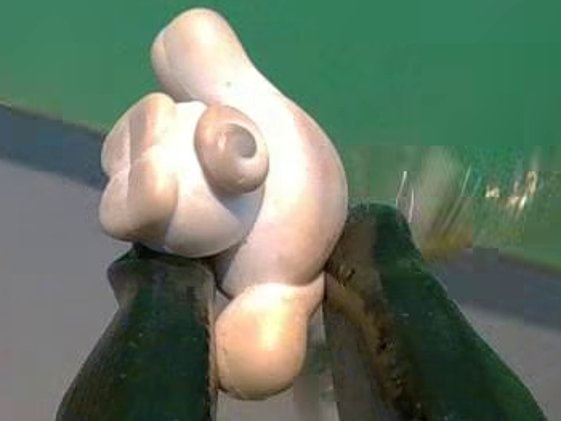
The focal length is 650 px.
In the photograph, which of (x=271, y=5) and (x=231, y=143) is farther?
(x=271, y=5)

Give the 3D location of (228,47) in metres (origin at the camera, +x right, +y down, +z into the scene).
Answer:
(-0.008, -0.024, 0.095)

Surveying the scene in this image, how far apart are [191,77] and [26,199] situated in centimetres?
16.6

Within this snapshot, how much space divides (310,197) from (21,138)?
0.161 metres

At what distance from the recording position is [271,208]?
0.285ft

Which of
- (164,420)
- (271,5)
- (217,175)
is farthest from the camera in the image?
(271,5)

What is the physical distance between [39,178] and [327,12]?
120 millimetres

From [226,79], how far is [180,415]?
50mm

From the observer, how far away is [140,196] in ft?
0.263

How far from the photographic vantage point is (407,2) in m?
0.174

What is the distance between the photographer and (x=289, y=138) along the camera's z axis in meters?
0.090

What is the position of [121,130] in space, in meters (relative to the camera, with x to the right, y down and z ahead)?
(-0.022, -0.011, 0.087)

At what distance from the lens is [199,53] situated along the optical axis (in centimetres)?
9.3

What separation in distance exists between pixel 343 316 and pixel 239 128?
28mm

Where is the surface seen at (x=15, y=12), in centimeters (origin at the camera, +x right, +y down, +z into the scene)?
(-7.8, -5.8, 18.3)

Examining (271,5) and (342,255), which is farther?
(271,5)

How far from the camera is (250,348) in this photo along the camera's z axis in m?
0.085

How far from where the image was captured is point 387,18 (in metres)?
0.177

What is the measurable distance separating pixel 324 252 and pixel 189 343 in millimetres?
27

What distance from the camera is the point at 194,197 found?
0.268ft

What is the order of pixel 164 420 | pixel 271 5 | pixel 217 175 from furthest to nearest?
pixel 271 5, pixel 217 175, pixel 164 420

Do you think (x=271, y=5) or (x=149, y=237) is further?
(x=271, y=5)

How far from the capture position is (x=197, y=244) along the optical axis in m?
0.084
